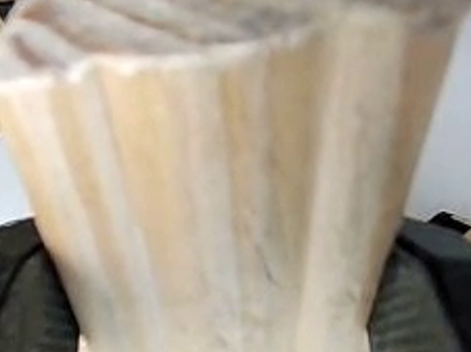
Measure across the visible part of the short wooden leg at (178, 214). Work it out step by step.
Real size: about 4.7 cm
Edges: (15, 162), (377, 279)
Size in pixels = sqrt((377 - 15)^2 + (279 - 162)^2) = 380 px
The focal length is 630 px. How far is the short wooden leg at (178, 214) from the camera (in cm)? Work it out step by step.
Depth = focal length * real size / size in pixels = 630 * 4.7 / 380 = 7.8 cm
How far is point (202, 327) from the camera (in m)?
0.083
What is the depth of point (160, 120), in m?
0.065
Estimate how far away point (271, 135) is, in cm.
6.6
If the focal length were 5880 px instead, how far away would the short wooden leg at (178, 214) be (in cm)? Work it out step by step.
Depth = focal length * real size / size in pixels = 5880 * 4.7 / 380 = 72.7 cm
